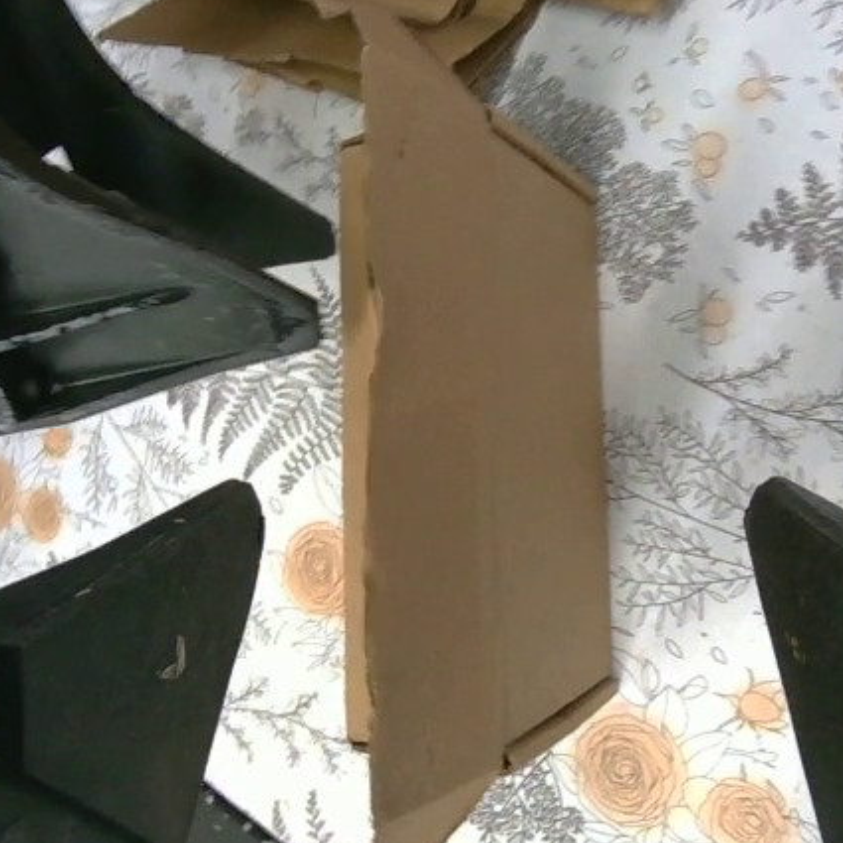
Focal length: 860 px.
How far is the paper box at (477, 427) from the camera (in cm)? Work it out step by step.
True size: about 18.7 cm
Endpoints: (474, 101), (481, 797)
Size in pixels = sqrt((481 - 474)^2 + (797 - 101)^2) = 696 px
Distance = focal length * true size / size in pixels = 860 * 18.7 / 696 = 23.1 cm
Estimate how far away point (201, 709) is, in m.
0.121
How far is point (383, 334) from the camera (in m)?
0.194
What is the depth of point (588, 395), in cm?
30.4
